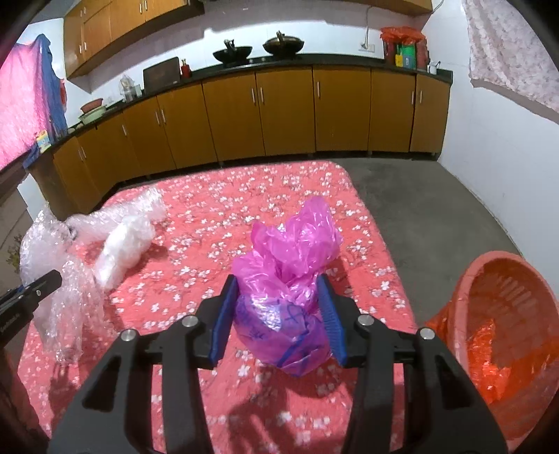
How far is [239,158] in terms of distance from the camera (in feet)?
5.229

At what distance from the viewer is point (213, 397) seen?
0.118 m

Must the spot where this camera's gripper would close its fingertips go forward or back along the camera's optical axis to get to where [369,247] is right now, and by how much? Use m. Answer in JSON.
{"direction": "forward", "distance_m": 0.089}

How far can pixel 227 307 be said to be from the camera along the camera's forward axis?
86mm

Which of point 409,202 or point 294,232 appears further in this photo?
point 409,202

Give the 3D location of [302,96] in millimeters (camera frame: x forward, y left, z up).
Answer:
(1237, -160, 883)

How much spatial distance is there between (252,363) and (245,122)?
4.937 feet

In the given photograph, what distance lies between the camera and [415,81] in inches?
41.08

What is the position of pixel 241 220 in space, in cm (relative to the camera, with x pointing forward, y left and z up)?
(27.8, 4.8, 1.0)

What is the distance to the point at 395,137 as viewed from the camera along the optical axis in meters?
1.373

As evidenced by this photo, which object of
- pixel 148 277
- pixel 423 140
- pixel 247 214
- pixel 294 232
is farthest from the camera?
pixel 423 140

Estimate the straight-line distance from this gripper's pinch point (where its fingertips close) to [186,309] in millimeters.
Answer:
112

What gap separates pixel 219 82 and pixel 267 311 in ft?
5.007

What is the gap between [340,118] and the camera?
4.346 ft

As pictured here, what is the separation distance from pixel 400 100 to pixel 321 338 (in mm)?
1695

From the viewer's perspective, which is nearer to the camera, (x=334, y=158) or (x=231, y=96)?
(x=231, y=96)

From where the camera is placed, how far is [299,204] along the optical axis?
29.2 centimetres

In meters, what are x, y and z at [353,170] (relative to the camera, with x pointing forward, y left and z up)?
(1.384, -0.522, 0.396)

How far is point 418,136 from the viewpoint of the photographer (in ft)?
4.376

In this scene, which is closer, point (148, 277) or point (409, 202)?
point (148, 277)

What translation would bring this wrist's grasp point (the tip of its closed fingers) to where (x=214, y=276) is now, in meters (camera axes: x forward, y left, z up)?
(0.082, 0.067, -0.013)

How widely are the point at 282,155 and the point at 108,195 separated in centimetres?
166.4

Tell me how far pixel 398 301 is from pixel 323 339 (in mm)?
111

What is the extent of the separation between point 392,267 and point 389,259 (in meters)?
0.011

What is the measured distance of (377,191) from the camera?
1181mm

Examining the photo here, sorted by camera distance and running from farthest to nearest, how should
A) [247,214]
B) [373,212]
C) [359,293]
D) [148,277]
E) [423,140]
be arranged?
[423,140] → [373,212] → [247,214] → [148,277] → [359,293]

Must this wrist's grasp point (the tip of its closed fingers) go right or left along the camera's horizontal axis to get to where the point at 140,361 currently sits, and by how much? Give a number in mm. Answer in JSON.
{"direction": "left", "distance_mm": 49}
